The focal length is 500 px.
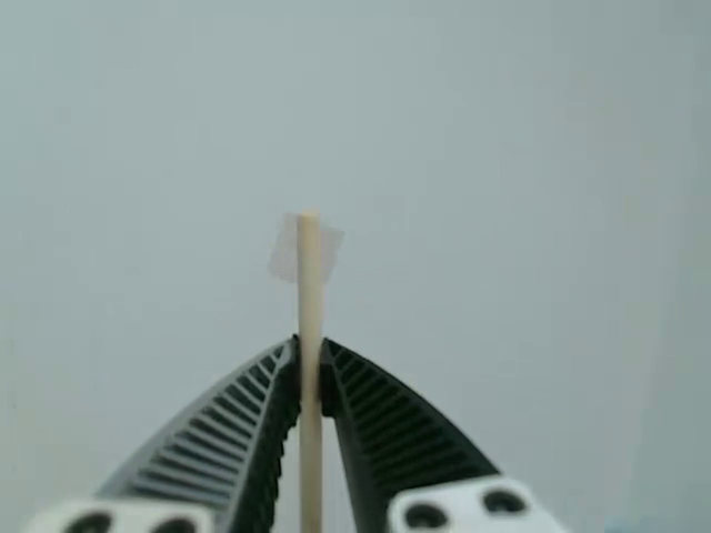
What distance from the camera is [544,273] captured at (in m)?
0.477

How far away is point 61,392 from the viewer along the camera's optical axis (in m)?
0.381

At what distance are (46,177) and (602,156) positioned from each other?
18.29 inches

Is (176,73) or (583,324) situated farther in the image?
(583,324)

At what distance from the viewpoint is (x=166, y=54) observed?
0.357m

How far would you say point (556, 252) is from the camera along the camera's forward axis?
18.74 inches

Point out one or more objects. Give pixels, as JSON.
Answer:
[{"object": "single wooden chopstick", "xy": [309, 279]}]

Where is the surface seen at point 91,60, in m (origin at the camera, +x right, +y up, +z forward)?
(-0.175, 0.139, 0.350)

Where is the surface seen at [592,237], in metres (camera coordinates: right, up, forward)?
(0.236, 0.023, 0.484)

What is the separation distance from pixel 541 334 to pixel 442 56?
0.273 meters

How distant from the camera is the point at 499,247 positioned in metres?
0.459

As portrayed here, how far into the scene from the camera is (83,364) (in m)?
0.384

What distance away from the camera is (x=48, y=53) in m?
0.341

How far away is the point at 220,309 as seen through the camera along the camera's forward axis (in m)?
0.405

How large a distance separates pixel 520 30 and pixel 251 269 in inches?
11.91

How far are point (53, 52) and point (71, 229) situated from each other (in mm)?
120
